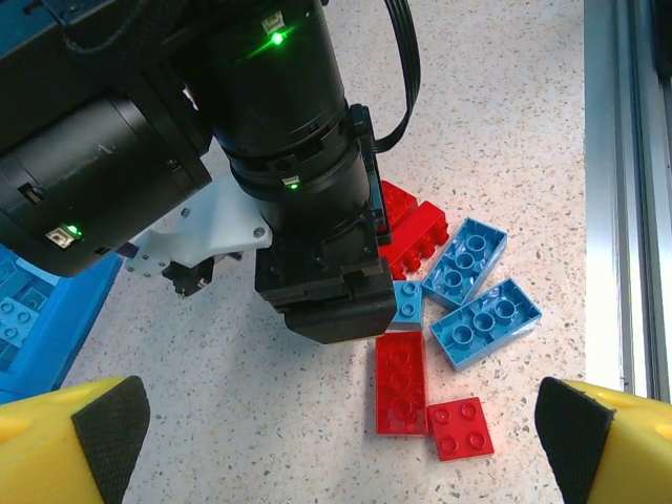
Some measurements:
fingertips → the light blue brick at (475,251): 8.6 inches
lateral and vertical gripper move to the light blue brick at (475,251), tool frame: 3.7 inches right, 2.3 inches down
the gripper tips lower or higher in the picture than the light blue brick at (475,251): lower
